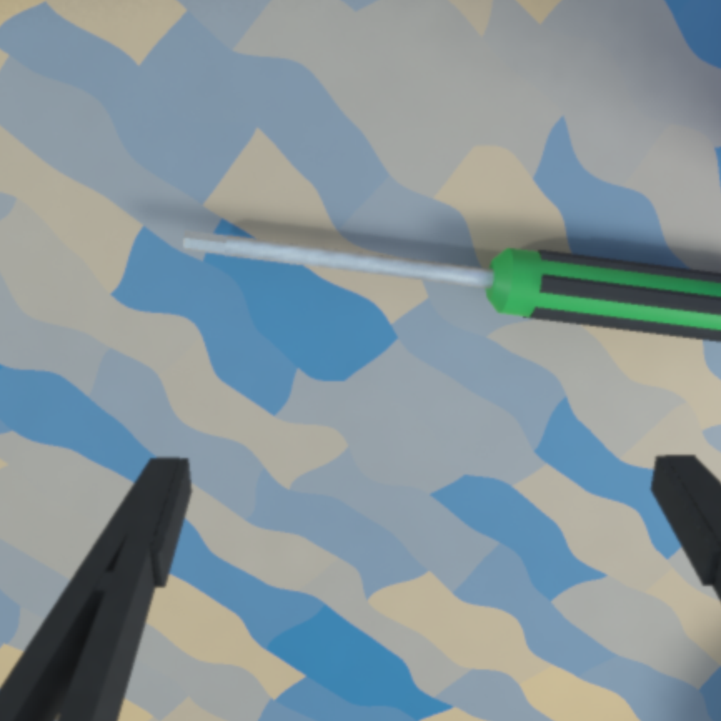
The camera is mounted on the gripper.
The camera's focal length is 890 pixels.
The camera depth at the screwdriver at 568,288 is 212 millimeters.
The real-world distance between point 457,137 and point 457,39 is approximately 22 millimeters.
Measured from the camera, point 197,621 is 272 millimeters away.
In this image, the depth of point 157,307 is roughly 228 millimeters.
The camera sees point 457,137 at a depth of 213 millimeters.
Point 197,621 and the screwdriver at 568,288 sit about 151 millimeters from each other.
Looking at point 508,452 and point 457,39, the camera sits closer to point 457,39.
Along the camera's viewing axis, point 402,307 is 231 millimeters out.
